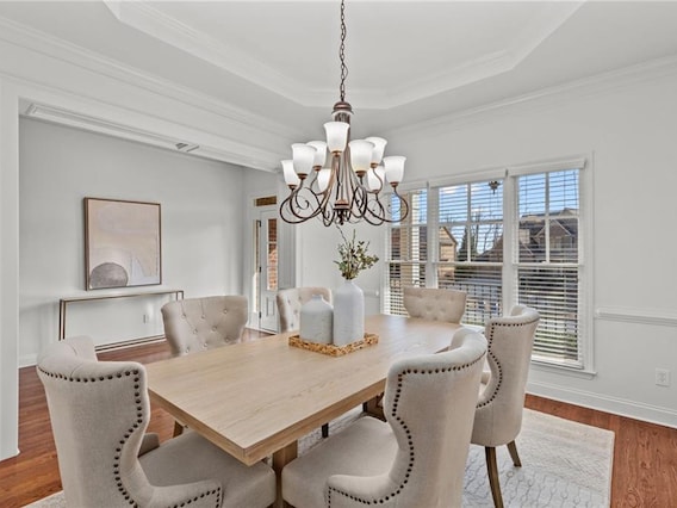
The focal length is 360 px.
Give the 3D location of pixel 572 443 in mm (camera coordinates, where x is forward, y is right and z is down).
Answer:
(2376, 1571, 1267)

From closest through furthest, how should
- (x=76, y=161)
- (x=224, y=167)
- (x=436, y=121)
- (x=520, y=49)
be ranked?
1. (x=520, y=49)
2. (x=436, y=121)
3. (x=76, y=161)
4. (x=224, y=167)

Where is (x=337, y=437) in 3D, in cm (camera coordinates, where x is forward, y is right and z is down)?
(157, 0, 79)

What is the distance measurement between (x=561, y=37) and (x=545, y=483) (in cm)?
277

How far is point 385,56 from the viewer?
9.35ft

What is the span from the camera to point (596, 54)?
100 inches

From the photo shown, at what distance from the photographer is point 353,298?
209 cm

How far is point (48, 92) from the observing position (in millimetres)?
2507

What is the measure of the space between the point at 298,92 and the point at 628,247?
10.1 feet

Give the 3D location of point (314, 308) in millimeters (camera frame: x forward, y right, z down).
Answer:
(2109, -140, 315)

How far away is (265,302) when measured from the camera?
19.1 ft

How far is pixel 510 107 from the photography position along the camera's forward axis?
10.9 feet

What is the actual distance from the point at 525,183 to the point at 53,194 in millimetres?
5203

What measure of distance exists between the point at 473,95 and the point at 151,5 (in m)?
2.57

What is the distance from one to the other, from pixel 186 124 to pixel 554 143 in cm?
326

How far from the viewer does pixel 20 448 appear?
2464mm

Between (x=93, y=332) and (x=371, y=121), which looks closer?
(x=371, y=121)

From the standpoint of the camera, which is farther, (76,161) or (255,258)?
(255,258)

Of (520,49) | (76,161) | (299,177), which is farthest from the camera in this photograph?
(76,161)

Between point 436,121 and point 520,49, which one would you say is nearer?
point 520,49

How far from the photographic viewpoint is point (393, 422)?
3.40ft

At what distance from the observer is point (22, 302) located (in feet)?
13.8

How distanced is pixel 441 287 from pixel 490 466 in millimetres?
2212
